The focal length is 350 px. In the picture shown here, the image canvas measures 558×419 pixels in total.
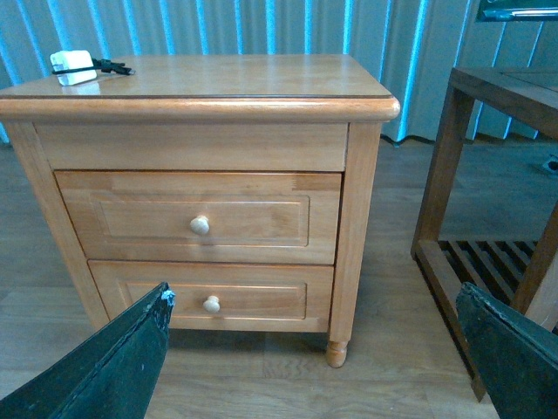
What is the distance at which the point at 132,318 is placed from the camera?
8.3 cm

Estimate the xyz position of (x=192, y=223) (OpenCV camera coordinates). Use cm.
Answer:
(-11.6, 1.3, 46.0)

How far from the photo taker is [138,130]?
40.6 centimetres

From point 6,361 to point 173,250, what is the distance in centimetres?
48.0

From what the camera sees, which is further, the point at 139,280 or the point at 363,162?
the point at 139,280

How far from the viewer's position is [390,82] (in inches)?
60.08

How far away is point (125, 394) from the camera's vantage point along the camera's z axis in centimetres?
7.7

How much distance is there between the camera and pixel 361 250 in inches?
19.20

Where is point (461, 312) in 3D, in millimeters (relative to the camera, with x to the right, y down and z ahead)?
(51, 28, 97)

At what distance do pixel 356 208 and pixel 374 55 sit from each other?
48.52 inches

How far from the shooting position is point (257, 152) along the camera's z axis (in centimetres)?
41.4

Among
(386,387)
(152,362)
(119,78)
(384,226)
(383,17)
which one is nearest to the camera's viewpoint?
(152,362)

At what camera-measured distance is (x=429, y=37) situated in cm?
139.4

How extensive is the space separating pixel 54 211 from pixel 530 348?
541mm

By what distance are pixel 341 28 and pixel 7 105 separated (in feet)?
4.212

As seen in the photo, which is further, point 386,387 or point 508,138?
point 508,138

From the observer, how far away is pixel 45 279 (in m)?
0.876
